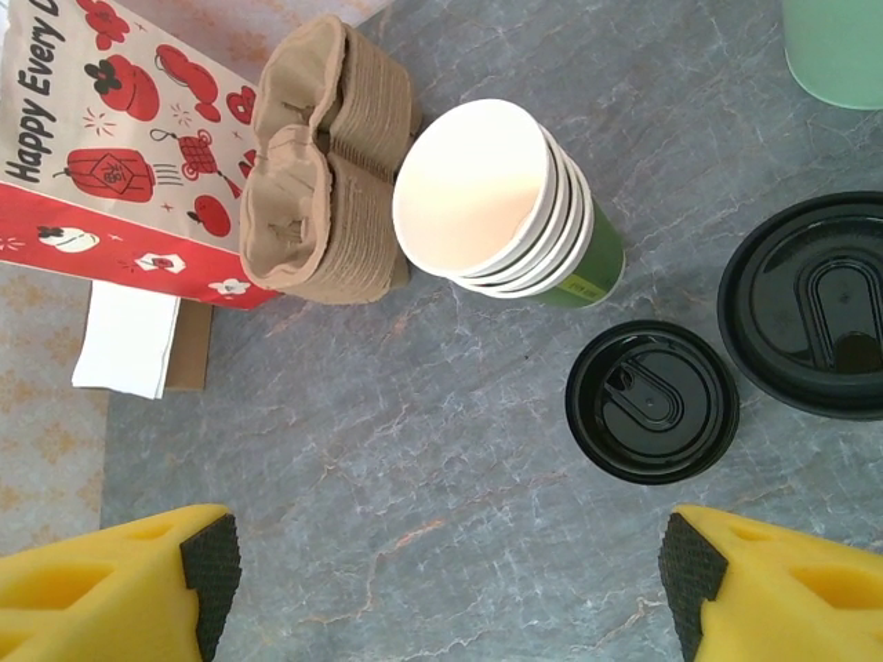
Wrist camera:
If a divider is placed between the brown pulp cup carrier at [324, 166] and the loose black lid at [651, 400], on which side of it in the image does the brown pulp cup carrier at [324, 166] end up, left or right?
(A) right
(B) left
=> B
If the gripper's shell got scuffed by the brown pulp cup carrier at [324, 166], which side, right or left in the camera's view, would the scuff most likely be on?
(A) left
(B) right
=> A
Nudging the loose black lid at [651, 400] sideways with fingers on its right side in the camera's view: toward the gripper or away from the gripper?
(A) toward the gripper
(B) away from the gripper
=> A
